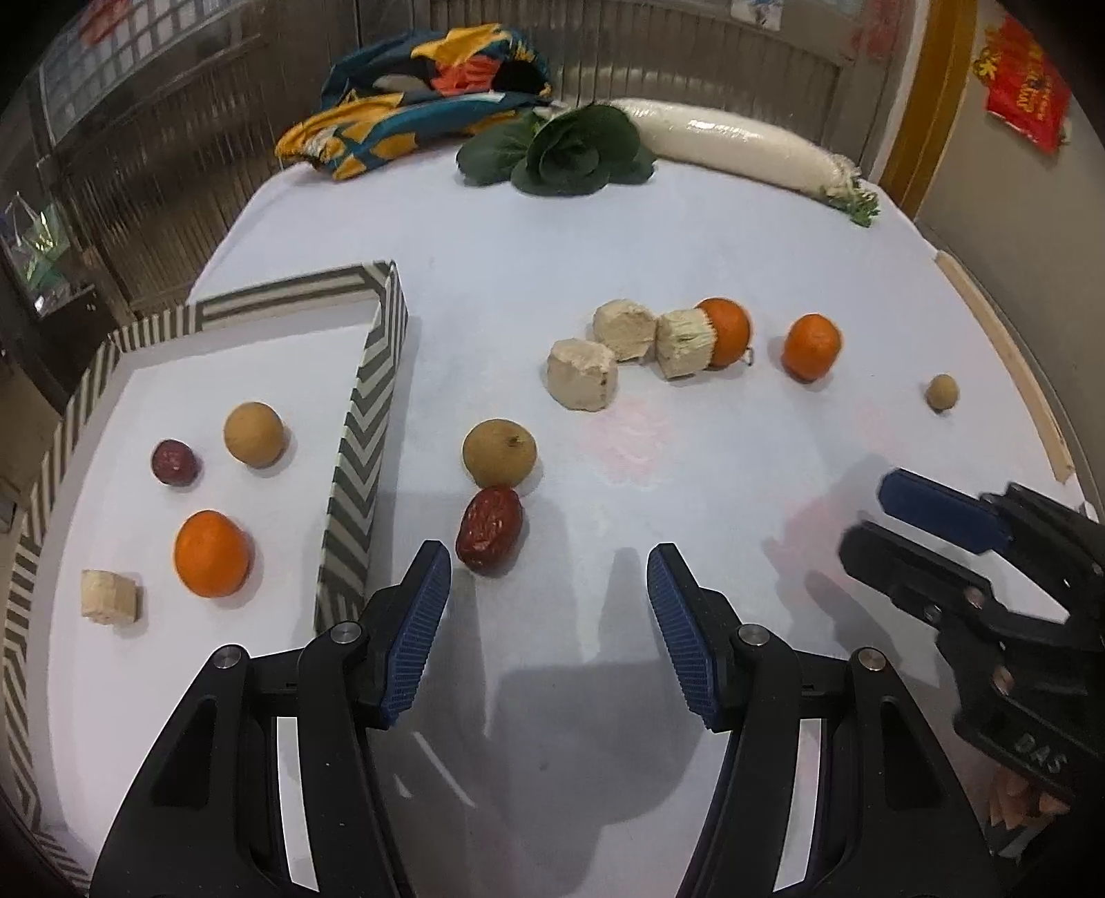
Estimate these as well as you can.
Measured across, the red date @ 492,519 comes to 1.8 cm.
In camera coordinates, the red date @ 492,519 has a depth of 13.3 cm.
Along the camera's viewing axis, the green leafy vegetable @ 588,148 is 29.4 cm out.
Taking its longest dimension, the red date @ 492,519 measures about 2.9 cm.
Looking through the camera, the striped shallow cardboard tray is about 11.1 cm away.
